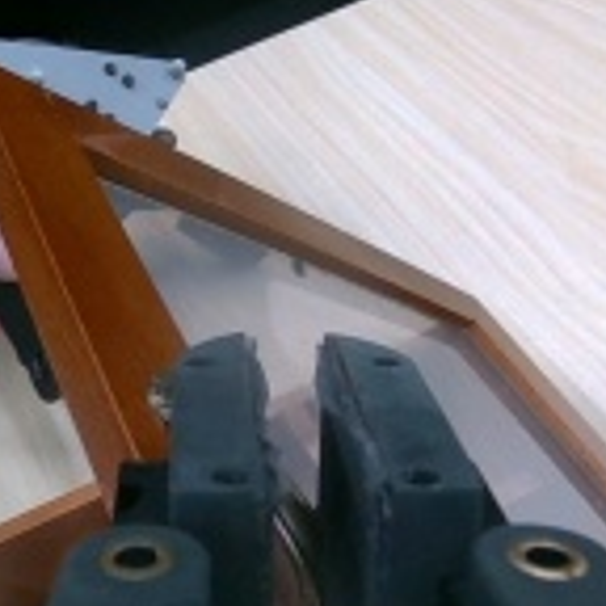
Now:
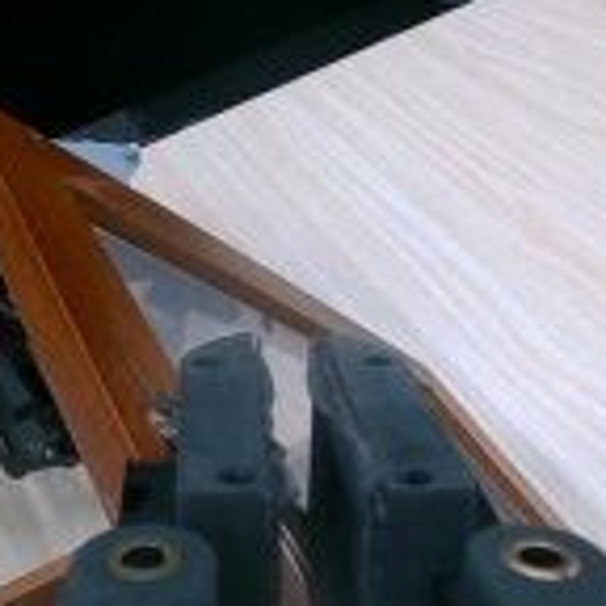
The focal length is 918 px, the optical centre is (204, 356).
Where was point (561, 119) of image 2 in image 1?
out of view
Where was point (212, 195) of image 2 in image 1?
[243, 127]
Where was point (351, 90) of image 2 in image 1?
[386, 24]
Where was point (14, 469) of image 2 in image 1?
[47, 392]
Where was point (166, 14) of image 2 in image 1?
out of view
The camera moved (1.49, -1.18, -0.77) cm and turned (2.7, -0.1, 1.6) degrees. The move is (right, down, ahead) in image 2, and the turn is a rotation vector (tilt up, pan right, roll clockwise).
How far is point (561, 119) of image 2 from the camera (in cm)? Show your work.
Match in image 1: out of view, so can't triangulate
Depth ≈ 48.8 cm
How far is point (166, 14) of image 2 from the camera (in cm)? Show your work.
Match in image 1: out of view, so can't triangulate
Depth ≈ 104.4 cm
